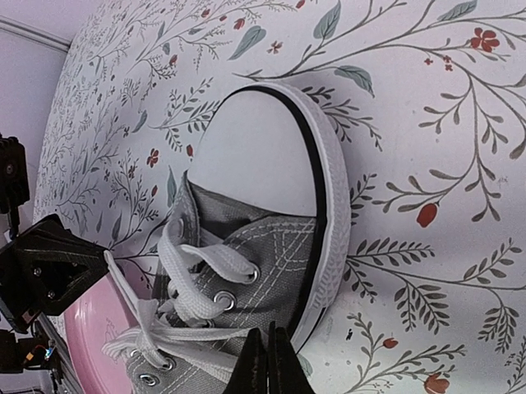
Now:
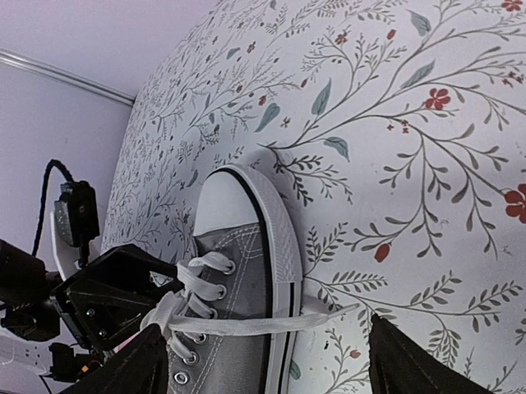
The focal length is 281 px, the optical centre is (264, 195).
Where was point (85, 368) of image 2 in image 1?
[29, 356]
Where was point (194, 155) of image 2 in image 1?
[142, 94]
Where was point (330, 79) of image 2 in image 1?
[339, 1]
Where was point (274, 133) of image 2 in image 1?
[257, 60]
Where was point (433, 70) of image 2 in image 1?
[476, 8]
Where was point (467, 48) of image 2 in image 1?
out of view
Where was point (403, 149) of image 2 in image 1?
[448, 89]
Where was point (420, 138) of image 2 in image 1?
[468, 79]
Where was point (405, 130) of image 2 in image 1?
[448, 68]
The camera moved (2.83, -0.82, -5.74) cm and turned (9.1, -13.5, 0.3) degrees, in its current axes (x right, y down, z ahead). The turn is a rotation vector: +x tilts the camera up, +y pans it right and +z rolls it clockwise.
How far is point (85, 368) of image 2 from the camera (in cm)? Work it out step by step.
In image 1: (29, 356)
Lens distortion: too large to triangulate
Estimated depth ≈ 45.3 cm
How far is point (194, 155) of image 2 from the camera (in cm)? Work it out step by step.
In image 1: (142, 94)
Lens distortion: too large to triangulate
Estimated depth ≈ 34.4 cm
